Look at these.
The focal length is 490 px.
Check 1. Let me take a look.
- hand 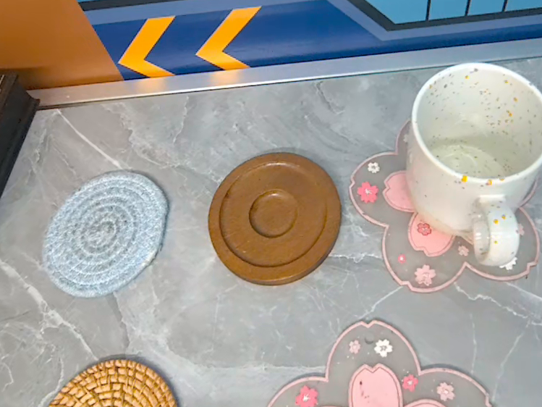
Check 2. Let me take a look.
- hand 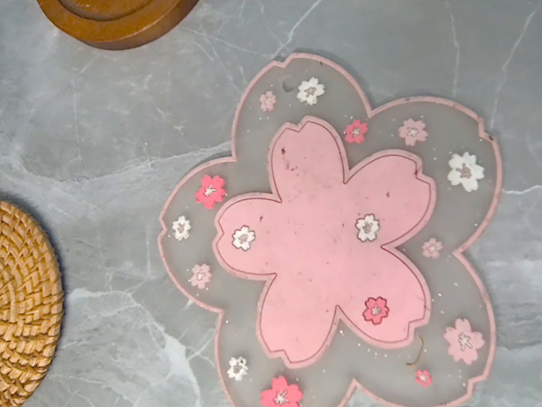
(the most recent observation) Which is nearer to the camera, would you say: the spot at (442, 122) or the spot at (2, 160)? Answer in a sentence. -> The spot at (442, 122) is closer to the camera.
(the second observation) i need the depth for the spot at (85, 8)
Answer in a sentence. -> It's roughly 255 mm from the lens.
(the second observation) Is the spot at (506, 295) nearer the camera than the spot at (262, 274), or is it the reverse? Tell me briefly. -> Looks like the spot at (506, 295).
